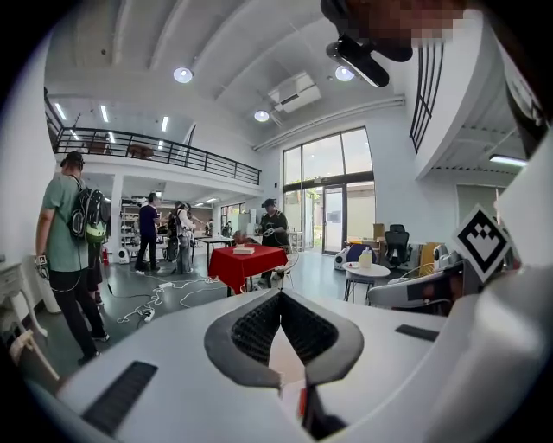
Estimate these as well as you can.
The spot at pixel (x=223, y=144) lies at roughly 4593 mm from the camera.
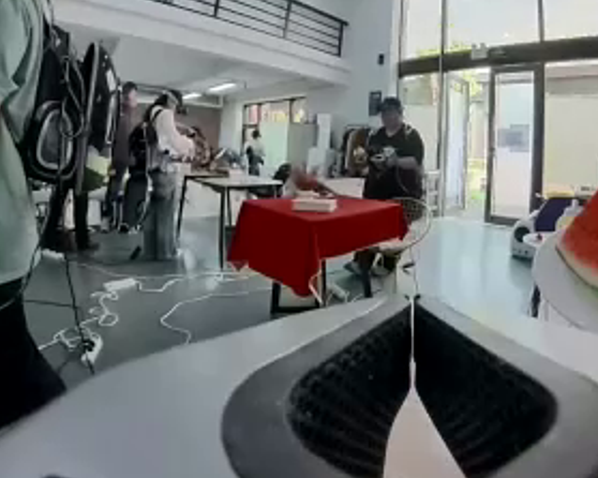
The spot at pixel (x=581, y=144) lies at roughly 2931 mm from the camera.
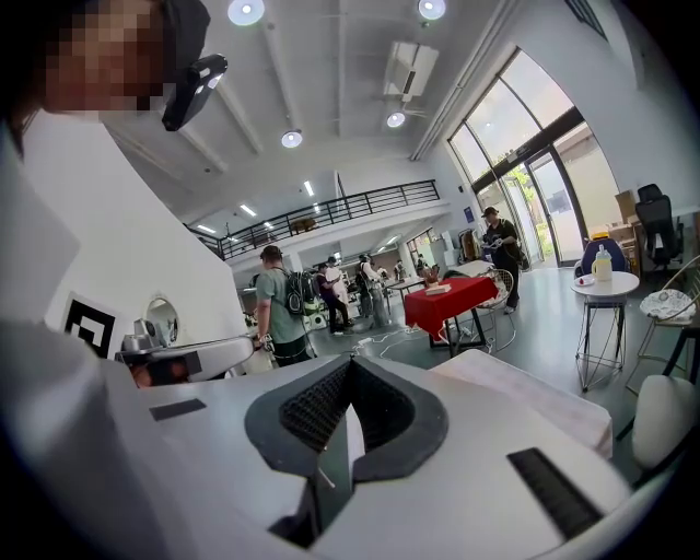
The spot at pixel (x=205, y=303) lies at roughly 1959 mm from the camera.
